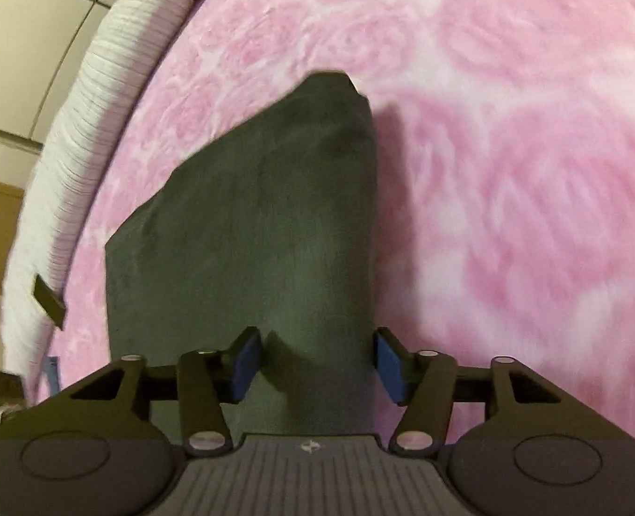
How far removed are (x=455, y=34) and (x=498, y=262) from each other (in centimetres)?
13.3

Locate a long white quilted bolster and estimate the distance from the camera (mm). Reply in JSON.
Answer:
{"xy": [77, 139], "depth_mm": 524}

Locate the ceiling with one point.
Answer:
[11,13]

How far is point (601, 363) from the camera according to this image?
0.09 meters

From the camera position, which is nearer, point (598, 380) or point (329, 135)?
point (598, 380)

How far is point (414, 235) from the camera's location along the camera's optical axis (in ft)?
0.51

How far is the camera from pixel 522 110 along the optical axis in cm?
13.0

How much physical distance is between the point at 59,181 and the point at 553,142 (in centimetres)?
74.0

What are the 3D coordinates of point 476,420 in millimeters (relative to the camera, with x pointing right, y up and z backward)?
(60, -61, -113)

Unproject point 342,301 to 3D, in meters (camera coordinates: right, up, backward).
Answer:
(0.009, -0.016, -0.129)

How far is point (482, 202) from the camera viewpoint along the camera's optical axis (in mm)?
136

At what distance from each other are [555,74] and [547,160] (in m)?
0.05

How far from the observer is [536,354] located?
0.11 m

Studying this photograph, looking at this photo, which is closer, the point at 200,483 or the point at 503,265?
the point at 200,483

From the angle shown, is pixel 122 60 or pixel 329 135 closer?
pixel 329 135

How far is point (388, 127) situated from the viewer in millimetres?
174

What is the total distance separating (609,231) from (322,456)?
0.419 feet

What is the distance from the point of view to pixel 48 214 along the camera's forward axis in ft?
1.81

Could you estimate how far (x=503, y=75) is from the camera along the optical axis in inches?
5.44
